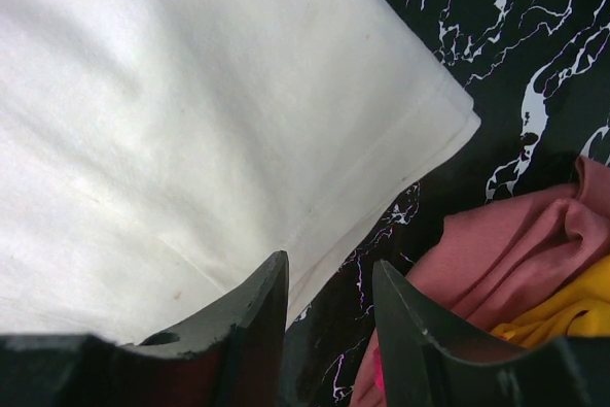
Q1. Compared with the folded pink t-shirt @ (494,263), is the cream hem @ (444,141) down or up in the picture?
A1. up

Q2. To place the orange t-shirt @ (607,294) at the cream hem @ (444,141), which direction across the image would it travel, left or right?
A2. left

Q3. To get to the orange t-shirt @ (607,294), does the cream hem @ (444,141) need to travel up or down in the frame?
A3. down

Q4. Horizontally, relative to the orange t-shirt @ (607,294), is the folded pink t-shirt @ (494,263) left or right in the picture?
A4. left

